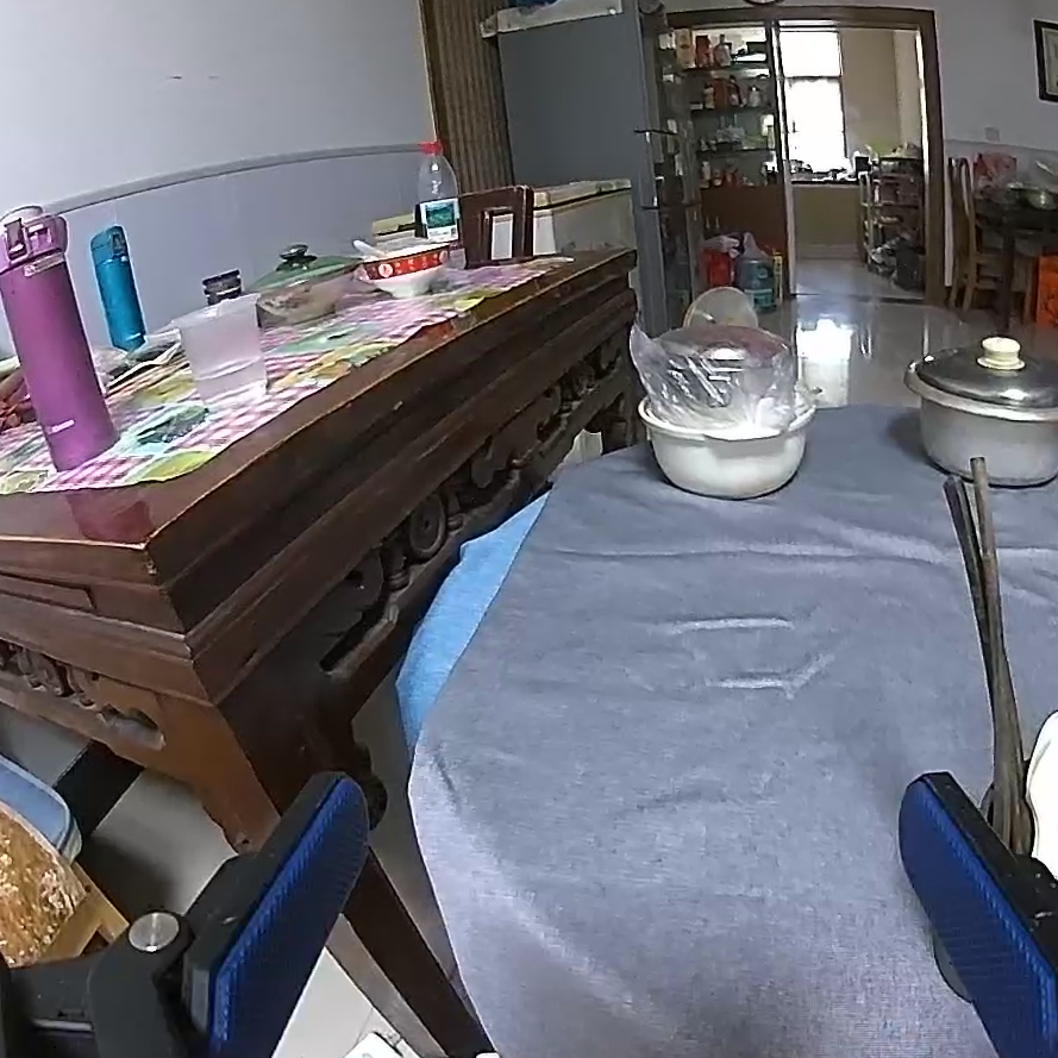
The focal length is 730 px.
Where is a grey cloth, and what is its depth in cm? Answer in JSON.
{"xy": [677, 733], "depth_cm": 46.3}
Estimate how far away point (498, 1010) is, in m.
0.34
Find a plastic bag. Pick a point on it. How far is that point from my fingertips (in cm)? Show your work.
Where the fingertips would meet: pixel (625, 771), depth ~ 13.1 cm
Plastic bag: pixel (718, 379), depth ~ 66.9 cm
Ahead = object depth - fingertip depth = 66.9 - 13.1 = 53.8 cm
Right of the fingertips ~ 8.6 cm
Down from the fingertips ~ -22.5 cm
Straight-line distance = sqrt(ahead**2 + right**2 + down**2) = sqrt(53.8**2 + 8.6**2 + (-22.5)**2) = 58.9 cm
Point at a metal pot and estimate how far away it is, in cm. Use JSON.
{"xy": [995, 406], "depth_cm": 65.9}
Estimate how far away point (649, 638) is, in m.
0.55
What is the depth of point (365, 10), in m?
1.75
